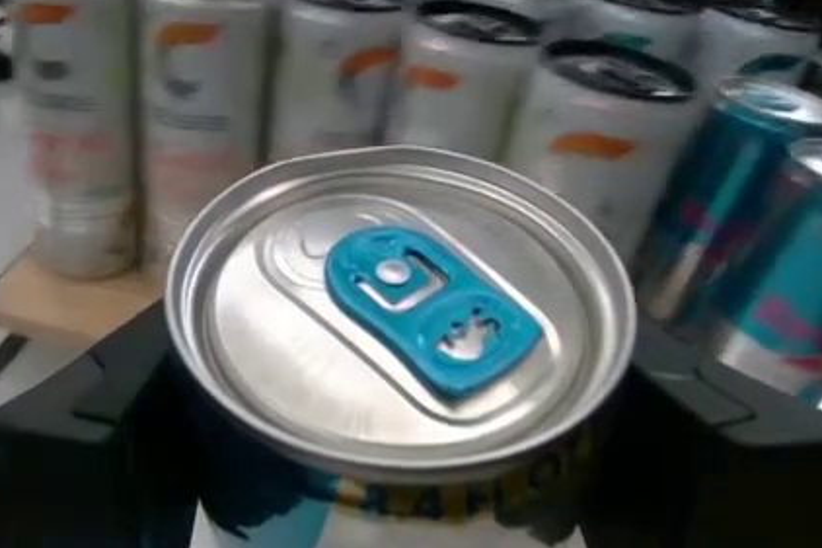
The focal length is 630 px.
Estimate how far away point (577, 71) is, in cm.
23.4
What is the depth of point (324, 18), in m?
0.25
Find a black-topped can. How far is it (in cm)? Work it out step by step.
Location: (606, 119)
Endpoints: (524, 99), (668, 171)
Span in the image = √((668 − 524)² + (171 − 99)²) = 161 px
Physical span ≈ 5.9 cm
Depth = focal length × physical span / span in the image = 630 × 5.9 / 161 = 23.1 cm
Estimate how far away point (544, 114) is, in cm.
23.2
